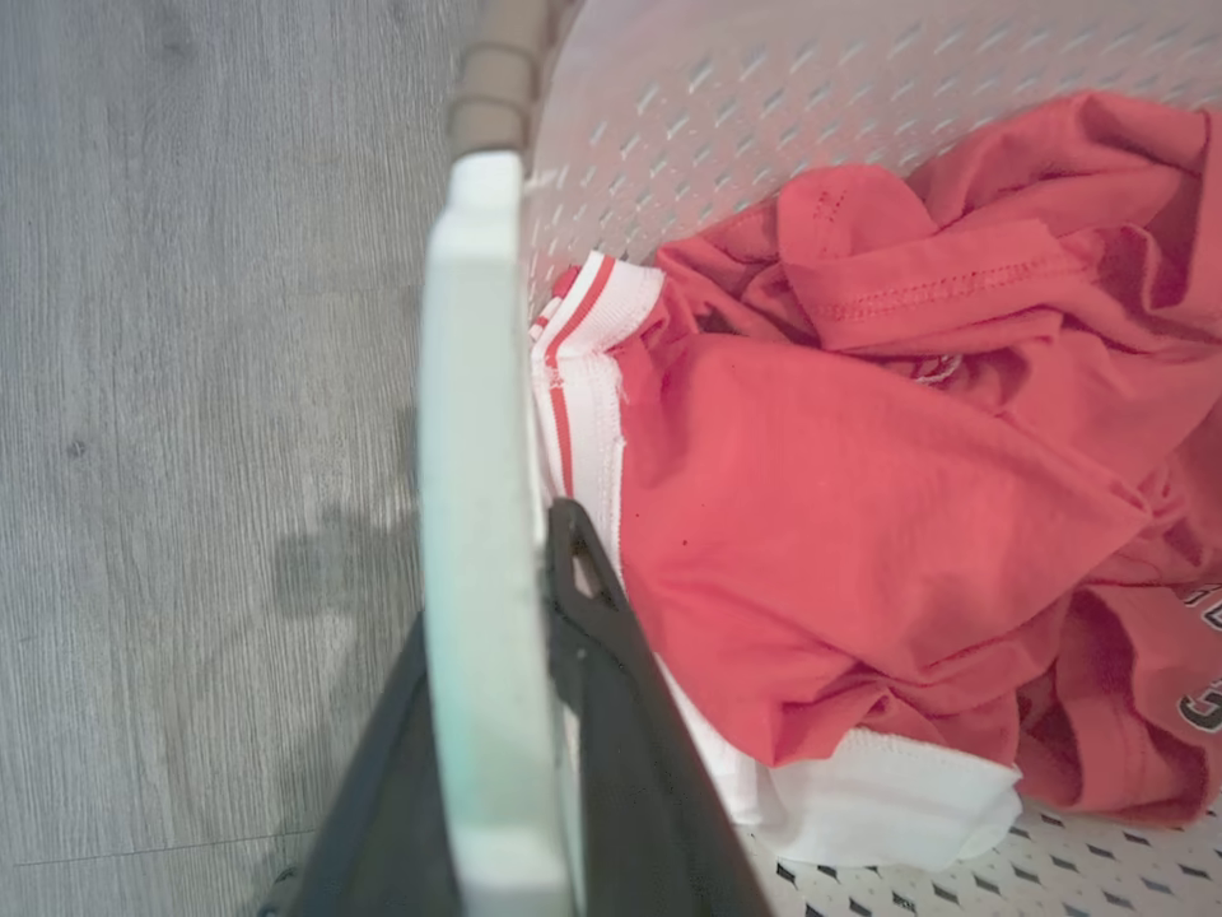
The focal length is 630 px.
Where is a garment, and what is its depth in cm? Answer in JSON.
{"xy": [880, 484], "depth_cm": 16.5}
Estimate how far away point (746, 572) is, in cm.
16.3
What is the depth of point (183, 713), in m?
0.348
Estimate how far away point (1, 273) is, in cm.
35.5
